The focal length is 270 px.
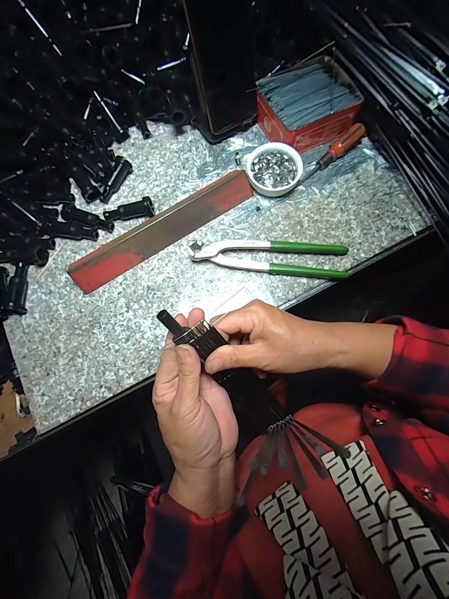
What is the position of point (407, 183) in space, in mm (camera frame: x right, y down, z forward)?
(253, -159, 369)

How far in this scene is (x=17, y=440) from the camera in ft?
1.058

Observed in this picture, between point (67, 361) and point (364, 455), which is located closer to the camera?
point (364, 455)

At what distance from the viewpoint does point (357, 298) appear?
2.914 feet

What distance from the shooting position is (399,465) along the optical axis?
0.210m

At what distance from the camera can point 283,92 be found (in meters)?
0.375

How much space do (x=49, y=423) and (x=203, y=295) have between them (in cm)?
23.1

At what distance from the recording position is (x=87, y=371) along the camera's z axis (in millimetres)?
320

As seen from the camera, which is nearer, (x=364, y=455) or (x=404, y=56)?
(x=364, y=455)

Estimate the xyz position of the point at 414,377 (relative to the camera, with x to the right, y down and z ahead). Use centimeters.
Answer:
(18.5, 7.6, 26.1)

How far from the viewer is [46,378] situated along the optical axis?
1.047 ft

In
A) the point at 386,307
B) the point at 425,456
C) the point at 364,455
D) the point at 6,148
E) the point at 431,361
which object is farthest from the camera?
the point at 386,307

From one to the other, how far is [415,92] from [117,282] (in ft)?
1.407

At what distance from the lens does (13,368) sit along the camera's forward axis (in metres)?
0.326

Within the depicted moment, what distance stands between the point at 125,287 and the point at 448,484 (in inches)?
14.01

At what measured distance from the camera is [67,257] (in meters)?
0.361

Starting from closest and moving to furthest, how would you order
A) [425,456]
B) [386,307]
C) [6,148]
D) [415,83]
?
[425,456], [415,83], [6,148], [386,307]

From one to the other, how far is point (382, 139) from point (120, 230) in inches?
15.24

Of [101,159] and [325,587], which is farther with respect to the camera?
[101,159]

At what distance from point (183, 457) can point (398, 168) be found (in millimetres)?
445

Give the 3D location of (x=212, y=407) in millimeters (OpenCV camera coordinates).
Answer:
(-11, 102, 254)

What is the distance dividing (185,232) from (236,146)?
6.26 inches

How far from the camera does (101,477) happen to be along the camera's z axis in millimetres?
1025
